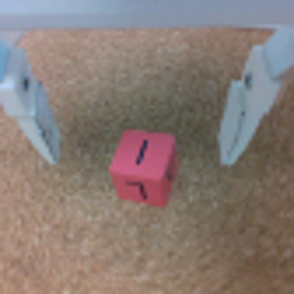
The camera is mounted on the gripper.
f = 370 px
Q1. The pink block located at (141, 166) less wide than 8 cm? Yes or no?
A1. Yes

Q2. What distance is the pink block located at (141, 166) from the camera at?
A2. It's roughly 8.9 in from the lens.

